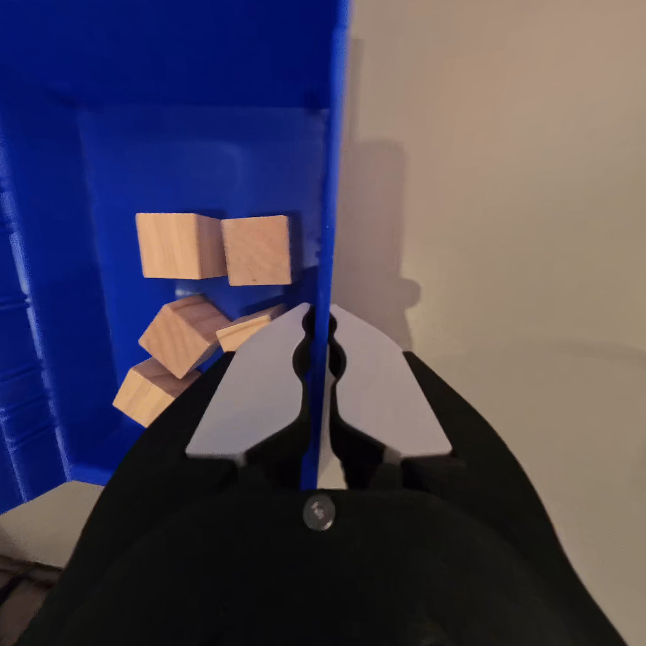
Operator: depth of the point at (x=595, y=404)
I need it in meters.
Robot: approx. 0.194 m
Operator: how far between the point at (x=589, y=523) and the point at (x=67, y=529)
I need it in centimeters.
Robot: approx. 53.2 cm
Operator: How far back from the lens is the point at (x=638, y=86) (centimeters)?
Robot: approx. 14.8 cm
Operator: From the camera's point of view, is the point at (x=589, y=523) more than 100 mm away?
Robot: yes
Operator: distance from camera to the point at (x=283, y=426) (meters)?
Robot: approx. 0.070 m
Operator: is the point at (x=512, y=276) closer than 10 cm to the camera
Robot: no
